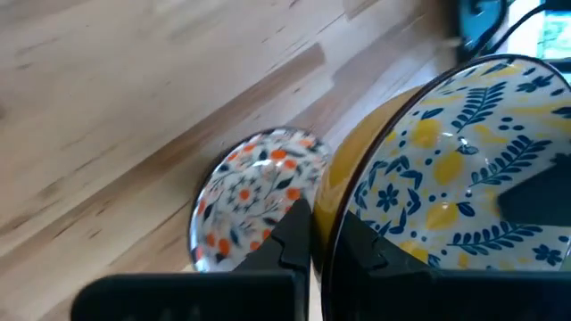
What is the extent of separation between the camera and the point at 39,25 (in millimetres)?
144

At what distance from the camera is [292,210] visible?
9.2cm

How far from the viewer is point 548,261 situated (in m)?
0.122

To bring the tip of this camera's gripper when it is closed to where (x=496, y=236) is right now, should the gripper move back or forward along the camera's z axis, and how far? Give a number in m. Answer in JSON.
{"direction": "forward", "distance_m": 0.020}

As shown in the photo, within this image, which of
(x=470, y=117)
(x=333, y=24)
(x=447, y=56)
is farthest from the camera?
(x=447, y=56)

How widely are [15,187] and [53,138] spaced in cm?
3.2

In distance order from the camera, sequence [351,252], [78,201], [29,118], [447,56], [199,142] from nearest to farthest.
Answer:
[351,252], [29,118], [78,201], [199,142], [447,56]

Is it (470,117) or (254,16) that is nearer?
(470,117)

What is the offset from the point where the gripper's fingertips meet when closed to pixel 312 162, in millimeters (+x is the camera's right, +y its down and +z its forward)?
(6, -17, 116)

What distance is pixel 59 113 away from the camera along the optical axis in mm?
156

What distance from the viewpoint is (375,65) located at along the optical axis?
0.306 metres

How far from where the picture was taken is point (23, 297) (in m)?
0.166

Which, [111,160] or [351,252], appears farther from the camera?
[111,160]

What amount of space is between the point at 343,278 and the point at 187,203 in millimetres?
168

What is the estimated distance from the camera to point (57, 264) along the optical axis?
17.2cm

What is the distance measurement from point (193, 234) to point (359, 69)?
22.5 cm

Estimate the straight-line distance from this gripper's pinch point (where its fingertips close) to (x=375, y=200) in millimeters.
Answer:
31

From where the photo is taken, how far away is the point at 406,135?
0.121 metres

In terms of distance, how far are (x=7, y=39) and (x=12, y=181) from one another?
0.071 m

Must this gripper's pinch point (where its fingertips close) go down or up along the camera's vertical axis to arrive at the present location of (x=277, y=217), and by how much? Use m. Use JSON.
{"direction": "down", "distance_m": 0.029}

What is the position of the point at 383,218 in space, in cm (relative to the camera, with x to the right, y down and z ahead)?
(4.1, 2.6, 13.0)

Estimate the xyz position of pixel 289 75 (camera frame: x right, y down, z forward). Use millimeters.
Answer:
(-1, -72, 243)

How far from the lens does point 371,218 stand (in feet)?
0.418

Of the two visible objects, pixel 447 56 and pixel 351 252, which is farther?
pixel 447 56

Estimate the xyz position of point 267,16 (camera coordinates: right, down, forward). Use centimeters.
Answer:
(-1.8, -10.9, 21.8)

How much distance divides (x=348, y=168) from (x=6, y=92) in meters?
0.173

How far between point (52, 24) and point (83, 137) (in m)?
0.060
